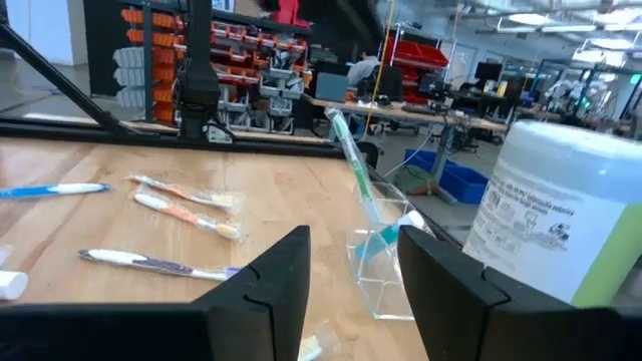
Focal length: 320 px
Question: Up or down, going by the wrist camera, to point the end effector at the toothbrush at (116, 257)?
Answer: Down.

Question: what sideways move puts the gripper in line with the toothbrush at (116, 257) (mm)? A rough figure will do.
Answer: Left: 223 millimeters.

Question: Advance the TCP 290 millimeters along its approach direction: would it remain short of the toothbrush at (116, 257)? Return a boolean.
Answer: False

